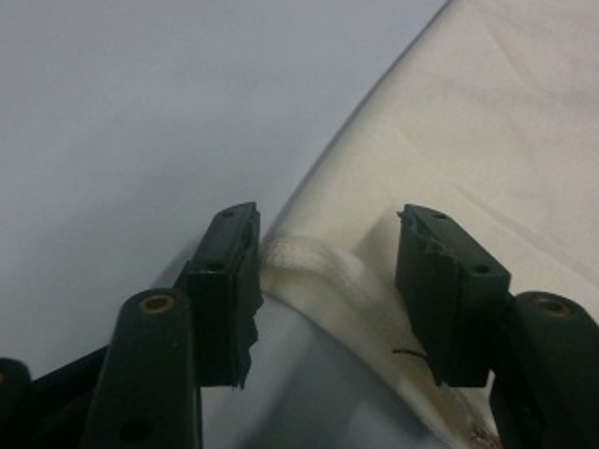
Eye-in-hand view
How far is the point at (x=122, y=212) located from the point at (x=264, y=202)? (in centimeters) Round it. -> 4 centimetres or so.
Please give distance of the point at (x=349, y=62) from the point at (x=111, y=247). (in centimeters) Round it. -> 10 centimetres or so.
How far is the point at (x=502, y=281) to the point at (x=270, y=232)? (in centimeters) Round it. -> My estimate is 6 centimetres.
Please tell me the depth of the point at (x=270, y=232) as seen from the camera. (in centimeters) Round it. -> About 11 centimetres from the camera.
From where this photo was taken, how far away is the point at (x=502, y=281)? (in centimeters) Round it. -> I'd say 7 centimetres.
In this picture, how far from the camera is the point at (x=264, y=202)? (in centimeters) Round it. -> 12 centimetres from the camera.
